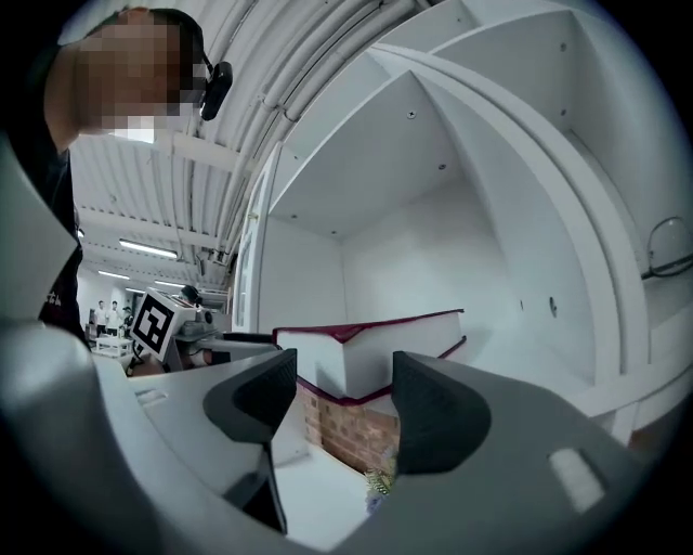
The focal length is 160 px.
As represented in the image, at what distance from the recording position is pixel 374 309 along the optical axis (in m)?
0.389

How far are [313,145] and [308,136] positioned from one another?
1.59 inches

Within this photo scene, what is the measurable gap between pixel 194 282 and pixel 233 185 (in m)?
4.251

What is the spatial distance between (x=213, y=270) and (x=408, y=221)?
444.0 cm

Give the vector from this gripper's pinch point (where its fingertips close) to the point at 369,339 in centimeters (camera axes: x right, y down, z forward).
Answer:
(2.4, -0.9, 0.2)

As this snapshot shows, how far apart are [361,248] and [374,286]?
4.53 inches

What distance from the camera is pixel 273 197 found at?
0.381 metres

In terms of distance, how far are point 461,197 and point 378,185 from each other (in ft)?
0.557

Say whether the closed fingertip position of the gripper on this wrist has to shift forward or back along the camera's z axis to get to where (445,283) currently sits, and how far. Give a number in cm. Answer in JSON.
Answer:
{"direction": "forward", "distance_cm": 17.3}

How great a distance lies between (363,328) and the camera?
0.102 metres

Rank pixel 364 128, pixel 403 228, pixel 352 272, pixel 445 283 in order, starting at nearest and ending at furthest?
pixel 364 128
pixel 445 283
pixel 403 228
pixel 352 272

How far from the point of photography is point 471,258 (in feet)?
0.817

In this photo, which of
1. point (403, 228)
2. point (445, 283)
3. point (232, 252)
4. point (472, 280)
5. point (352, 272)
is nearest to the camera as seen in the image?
point (472, 280)

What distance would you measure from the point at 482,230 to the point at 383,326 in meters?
0.278

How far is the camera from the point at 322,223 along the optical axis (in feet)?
1.362

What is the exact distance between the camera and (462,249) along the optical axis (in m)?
0.261

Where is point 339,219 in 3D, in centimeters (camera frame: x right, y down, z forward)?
(-1.5, -14.4, 40.4)

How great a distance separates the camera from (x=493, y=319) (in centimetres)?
21.1

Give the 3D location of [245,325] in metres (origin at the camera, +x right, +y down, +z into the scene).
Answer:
(-0.203, 0.101, 0.294)

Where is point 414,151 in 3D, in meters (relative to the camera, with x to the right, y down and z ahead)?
(0.115, -0.208, 0.223)

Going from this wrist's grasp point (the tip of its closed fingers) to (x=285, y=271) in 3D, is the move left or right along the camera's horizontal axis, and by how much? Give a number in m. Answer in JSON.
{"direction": "left", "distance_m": 0.130}

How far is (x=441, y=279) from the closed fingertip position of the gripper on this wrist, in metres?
0.265

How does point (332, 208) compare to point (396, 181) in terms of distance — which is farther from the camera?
point (332, 208)

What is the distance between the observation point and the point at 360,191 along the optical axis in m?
0.314

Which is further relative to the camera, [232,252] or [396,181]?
[232,252]

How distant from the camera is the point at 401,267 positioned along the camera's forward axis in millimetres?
351

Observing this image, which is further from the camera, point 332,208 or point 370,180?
point 332,208
